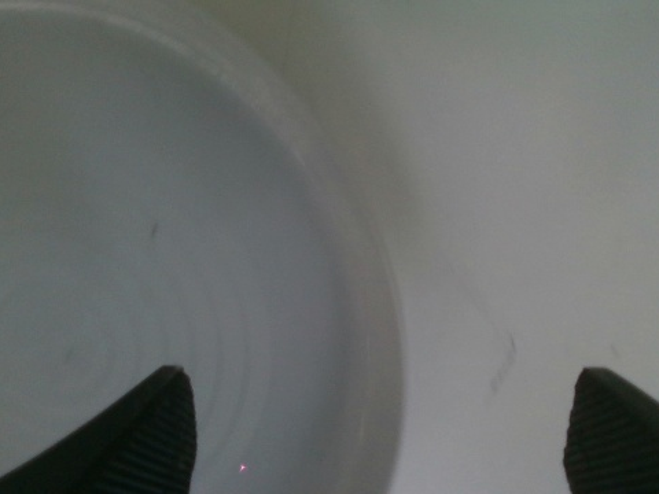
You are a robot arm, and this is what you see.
- i need the depth for the grey bowl near column 89, row 247
Give it in mm. Format: JSON
- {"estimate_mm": 160}
- From the camera, how far is the spot at column 589, row 457 in mm? Format: JSON
- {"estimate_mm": 108}
- Camera-to-spot at column 613, row 48 range in mm? Format: JSON
- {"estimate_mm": 140}
- Please tell me the depth of the spot at column 8, row 339 as seen from the camera. Give it in mm. Format: JSON
- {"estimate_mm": 166}
- Where along the depth axis is the spot at column 188, row 298, counting from the camera in mm? Format: JSON
- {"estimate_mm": 160}
